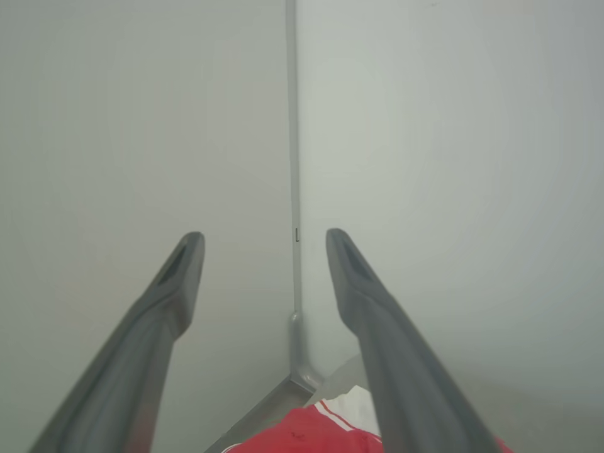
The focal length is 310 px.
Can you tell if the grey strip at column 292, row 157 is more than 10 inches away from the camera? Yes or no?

Yes.

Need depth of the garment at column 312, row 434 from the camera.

Roughly 12.1 inches.

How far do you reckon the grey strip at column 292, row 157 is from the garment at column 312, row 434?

Roughly 22.2 inches.

